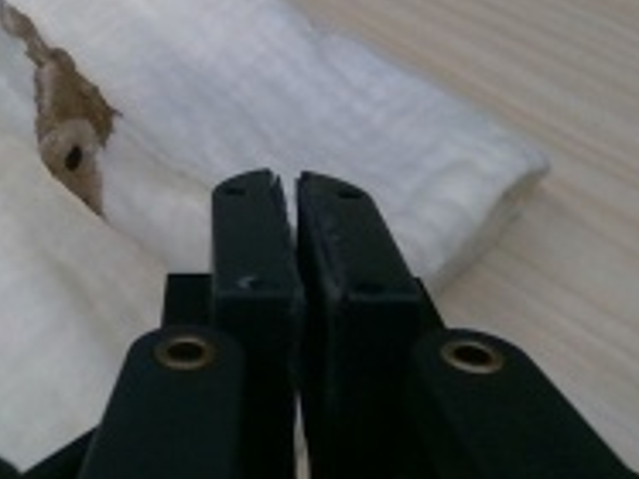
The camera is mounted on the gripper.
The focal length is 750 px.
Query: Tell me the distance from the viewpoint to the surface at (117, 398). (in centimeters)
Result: About 6.4 centimeters
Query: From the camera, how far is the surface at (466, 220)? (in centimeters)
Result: About 17.8 centimeters
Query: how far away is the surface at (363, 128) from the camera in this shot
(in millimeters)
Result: About 193 millimeters
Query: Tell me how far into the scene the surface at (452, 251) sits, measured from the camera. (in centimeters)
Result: About 17.5 centimeters
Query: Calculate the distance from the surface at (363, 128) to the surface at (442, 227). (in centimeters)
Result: About 3.5 centimeters
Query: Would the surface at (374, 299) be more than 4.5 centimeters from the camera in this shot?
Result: Yes
